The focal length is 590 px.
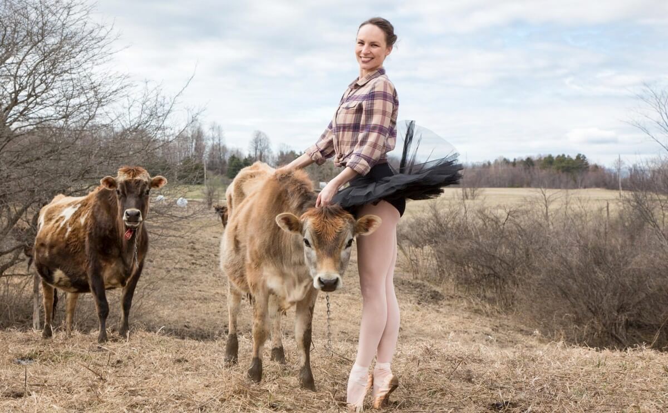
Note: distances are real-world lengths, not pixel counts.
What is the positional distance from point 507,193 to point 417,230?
1334 inches

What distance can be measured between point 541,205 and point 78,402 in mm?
20070

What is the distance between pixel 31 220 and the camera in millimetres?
10312

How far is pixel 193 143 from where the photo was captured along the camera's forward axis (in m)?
11.8

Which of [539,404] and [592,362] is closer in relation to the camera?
[539,404]

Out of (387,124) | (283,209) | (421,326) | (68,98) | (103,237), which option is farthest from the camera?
(421,326)

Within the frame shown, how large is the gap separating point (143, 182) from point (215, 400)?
3762 mm

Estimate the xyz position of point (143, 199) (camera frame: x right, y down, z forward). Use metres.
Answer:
(-2.37, -0.09, 7.32)

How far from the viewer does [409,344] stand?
8023mm

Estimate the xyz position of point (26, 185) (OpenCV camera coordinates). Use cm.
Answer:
(-492, -34, 943)

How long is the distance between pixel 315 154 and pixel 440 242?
53.8ft

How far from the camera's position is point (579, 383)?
4.95 m

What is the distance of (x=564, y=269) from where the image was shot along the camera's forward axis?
47.9 ft

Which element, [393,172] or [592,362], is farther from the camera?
[592,362]

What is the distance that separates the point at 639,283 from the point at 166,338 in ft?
37.3

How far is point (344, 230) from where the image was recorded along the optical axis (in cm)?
410

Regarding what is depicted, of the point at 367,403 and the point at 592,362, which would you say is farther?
the point at 592,362

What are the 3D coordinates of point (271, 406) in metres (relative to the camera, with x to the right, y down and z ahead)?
(-0.46, 1.47, 4.34)

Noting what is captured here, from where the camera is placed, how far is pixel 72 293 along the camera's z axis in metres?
8.34

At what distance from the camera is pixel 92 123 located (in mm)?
10555

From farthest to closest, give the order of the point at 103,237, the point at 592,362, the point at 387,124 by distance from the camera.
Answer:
1. the point at 103,237
2. the point at 592,362
3. the point at 387,124

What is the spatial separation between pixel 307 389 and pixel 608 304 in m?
11.3

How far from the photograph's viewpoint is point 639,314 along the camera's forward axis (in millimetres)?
13898
